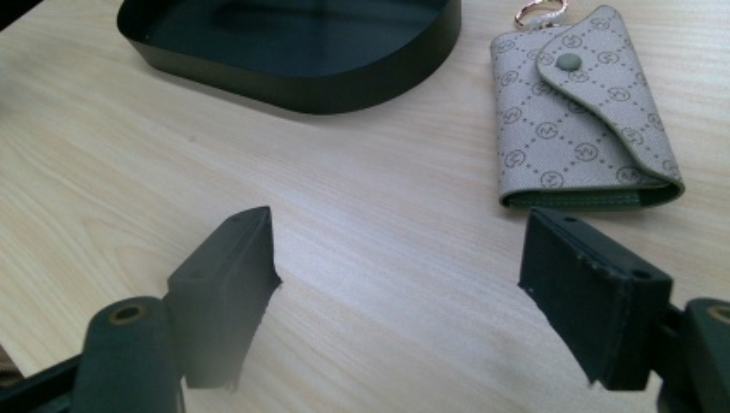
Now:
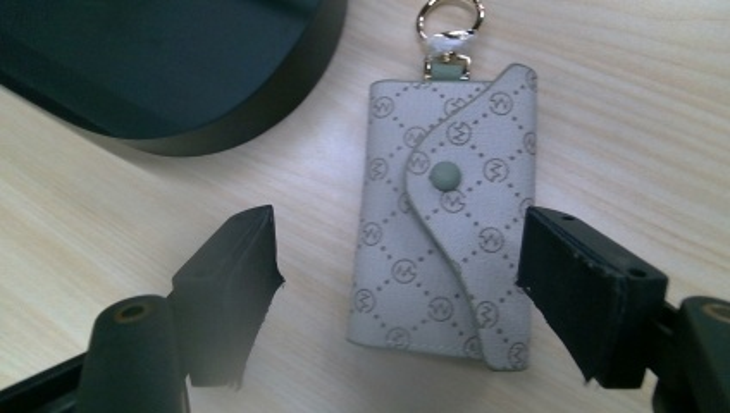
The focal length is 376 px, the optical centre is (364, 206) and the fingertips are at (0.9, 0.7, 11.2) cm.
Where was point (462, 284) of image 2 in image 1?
[603, 121]
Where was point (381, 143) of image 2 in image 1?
[509, 63]
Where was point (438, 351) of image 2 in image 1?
[591, 185]
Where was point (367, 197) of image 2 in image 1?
[504, 96]
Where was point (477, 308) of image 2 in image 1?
[622, 132]
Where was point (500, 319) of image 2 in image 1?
[644, 140]
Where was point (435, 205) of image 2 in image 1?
[565, 79]
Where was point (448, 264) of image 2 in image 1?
[587, 112]
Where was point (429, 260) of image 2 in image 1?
[567, 120]
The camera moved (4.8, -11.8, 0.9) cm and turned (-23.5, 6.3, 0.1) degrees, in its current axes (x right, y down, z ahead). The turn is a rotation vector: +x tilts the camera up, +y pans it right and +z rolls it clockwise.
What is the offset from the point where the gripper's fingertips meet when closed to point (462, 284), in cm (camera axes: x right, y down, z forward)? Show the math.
Same point in image 1: (603, 121)
Lens distortion: small
With the camera's turn undone = (603, 121) rotated by (23.5, -6.3, -0.1) degrees = (588, -56)
Parallax in y = -56 − 284 = -340 px
Pixels from centre = -56 − 206 = -262 px
Depth = (focal length × move down − pixels from centre × move ahead) / parallax = (376 × (-11.8) − (-262) × 0.9) / (-340) = (-4436.8 − (-235.8)) / (-340) = -4201 / (-340) = 12.4 cm
Right of the camera = (x − centre x) × depth / focal length = (462 − 364) × 12.4 / 376 = 3.2 cm
Down from the camera = (y − centre y) × depth / focal length = (284 − 206) × 12.4 / 376 = 2.6 cm
Offset = (right, down, depth) − fingertips = (3.2, 2.6, 12.4) − (0.9, 0.7, 11.2) = (2.3, 1.9, 1.2) cm
Between the fingers? no
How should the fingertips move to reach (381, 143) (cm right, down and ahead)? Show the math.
Same point in image 1: (509, 63)
Lens distortion: small
With the camera's turn undone = (509, 63) rotated by (23.5, -6.3, -0.1) degrees = (497, -149)
Parallax in y = -149 − 143 = -292 px
Pixels from centre = -149 − 206 = -355 px
Depth = (focal length × move down − pixels from centre × move ahead) / parallax = (376 × (-11.8) − (-355) × 0.9) / (-292) = (-4436.8 − (-319.5)) / (-292) = -4117.3 / (-292) = 14.1 cm
Right of the camera = (x − centre x) × depth / focal length = (381 − 364) × 14.1 / 376 = 0.6 cm
Down from the camera = (y − centre y) × depth / focal length = (143 − 206) × 14.1 / 376 = -2.4 cm
Offset = (right, down, depth) − fingertips = (0.6, -2.4, 14.1) − (0.9, 0.7, 11.2) = (-0.3, -3.1, 2.9) cm
Between the fingers? no
